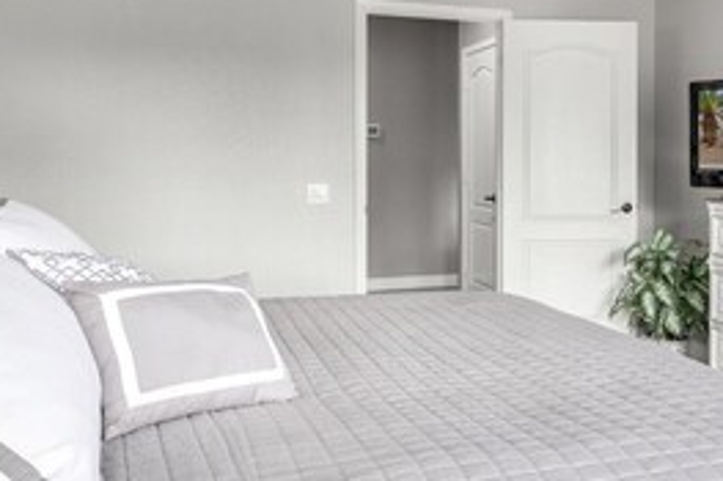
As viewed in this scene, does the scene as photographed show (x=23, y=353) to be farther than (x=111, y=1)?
No

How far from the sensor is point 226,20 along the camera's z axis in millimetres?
4382

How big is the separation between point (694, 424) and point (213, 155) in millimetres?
3396

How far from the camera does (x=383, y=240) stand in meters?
7.14

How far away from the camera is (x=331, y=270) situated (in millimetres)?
4598

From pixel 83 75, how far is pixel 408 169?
3.29 metres

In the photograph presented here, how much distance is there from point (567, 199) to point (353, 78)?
1342 millimetres

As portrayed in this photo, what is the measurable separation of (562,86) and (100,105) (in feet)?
7.60

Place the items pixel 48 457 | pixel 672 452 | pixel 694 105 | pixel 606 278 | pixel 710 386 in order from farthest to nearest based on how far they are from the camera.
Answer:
pixel 606 278
pixel 694 105
pixel 710 386
pixel 672 452
pixel 48 457

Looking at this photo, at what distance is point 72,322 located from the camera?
1.44 meters

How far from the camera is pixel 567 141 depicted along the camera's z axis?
4.58m

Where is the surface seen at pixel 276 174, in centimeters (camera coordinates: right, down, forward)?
(-40, -35, 449)

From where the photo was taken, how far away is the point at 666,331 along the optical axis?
14.2ft

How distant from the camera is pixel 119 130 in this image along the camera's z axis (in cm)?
433

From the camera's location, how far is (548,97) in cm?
457

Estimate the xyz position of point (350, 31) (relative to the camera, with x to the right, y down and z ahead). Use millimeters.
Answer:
(-43, -1105, 4489)

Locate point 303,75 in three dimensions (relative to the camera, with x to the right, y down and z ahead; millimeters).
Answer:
(-274, -858, 4471)

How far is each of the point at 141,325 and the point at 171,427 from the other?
0.19 metres

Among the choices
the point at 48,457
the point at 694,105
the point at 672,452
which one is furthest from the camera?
the point at 694,105

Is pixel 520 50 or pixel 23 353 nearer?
pixel 23 353

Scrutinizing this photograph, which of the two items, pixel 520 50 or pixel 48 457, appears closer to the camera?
pixel 48 457

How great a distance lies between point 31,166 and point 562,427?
11.4 ft
